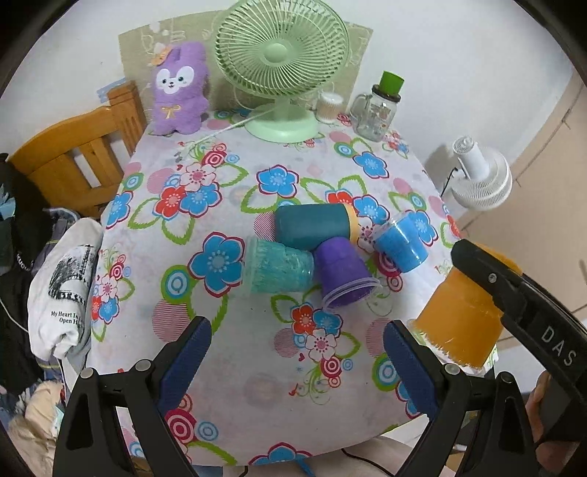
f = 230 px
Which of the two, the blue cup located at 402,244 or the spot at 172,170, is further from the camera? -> spot at 172,170
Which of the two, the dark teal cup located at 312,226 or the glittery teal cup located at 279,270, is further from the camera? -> dark teal cup
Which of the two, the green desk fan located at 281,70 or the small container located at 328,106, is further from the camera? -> small container
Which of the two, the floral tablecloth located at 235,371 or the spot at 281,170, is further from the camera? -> spot at 281,170
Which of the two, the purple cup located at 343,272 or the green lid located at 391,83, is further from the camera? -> green lid
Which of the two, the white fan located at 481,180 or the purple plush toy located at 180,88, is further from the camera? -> white fan
